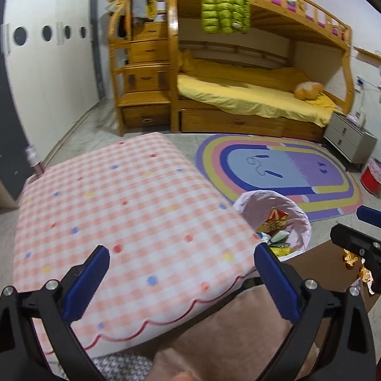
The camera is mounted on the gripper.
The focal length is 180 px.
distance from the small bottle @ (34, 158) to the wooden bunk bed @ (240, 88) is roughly 162.4 centimetres
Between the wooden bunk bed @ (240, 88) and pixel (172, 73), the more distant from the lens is the wooden bunk bed @ (240, 88).
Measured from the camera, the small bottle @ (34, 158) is 34.7 centimetres away.
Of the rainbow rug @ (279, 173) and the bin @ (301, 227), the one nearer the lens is the bin.
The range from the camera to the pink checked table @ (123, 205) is 32.1 centimetres.
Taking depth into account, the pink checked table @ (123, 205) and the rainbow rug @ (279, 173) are 107.8 centimetres apart.
